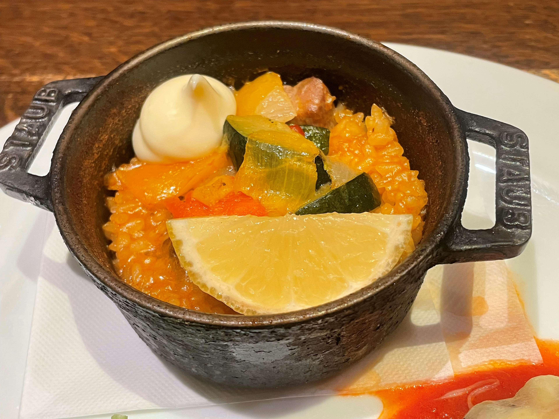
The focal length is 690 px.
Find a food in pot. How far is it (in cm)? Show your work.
Location: (260, 196)
Endpoints: (108, 199), (425, 194)
Size in pixels = sqrt((425 - 108)**2 + (199 - 194)**2) = 317 px
Physical size ~ 8.6 cm
Distance = focal length * physical size / size in pixels = 690 * 8.6 / 317 = 18.7 cm
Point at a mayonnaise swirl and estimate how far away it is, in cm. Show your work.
Location: (183, 119)
Endpoints: (135, 152), (228, 87)
Size in pixels = sqrt((228 - 135)**2 + (152 - 87)**2) = 113 px
Physical size ~ 3.2 cm
Distance = focal length * physical size / size in pixels = 690 * 3.2 / 113 = 19.5 cm
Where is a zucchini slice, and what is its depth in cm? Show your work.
Location: (346, 198)
Endpoints: (295, 213), (378, 190)
Size in pixels = sqrt((378 - 295)**2 + (213 - 190)**2) = 86 px
Physical size ~ 2.3 cm
Distance = focal length * physical size / size in pixels = 690 * 2.3 / 86 = 18.5 cm
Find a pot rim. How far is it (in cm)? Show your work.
Location: (262, 319)
Endpoints: (56, 216), (467, 171)
Size in pixels = sqrt((467 - 56)**2 + (216 - 171)**2) = 413 px
Physical size ~ 9.7 cm
Distance = focal length * physical size / size in pixels = 690 * 9.7 / 413 = 16.2 cm
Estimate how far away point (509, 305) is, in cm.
20.0
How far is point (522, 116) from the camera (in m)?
0.232
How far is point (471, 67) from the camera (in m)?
0.244
